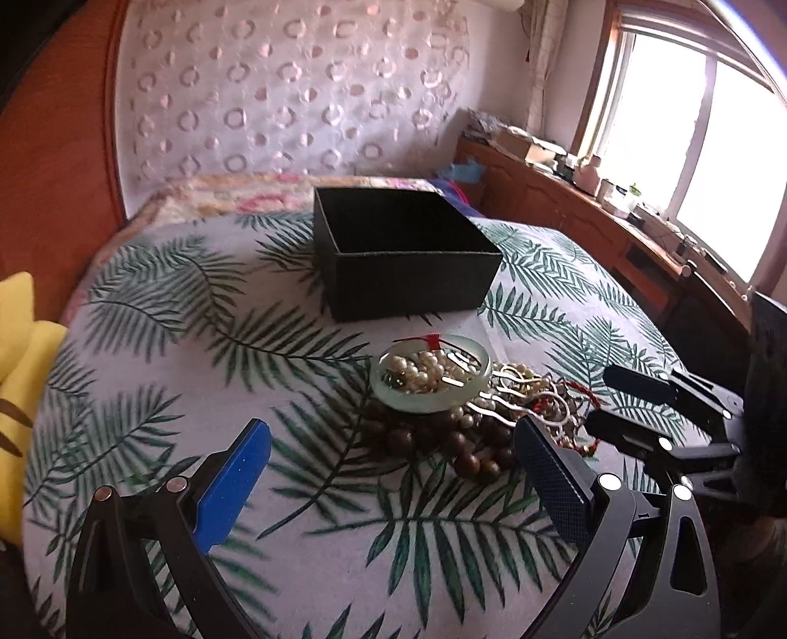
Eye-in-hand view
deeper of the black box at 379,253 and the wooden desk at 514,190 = The wooden desk.
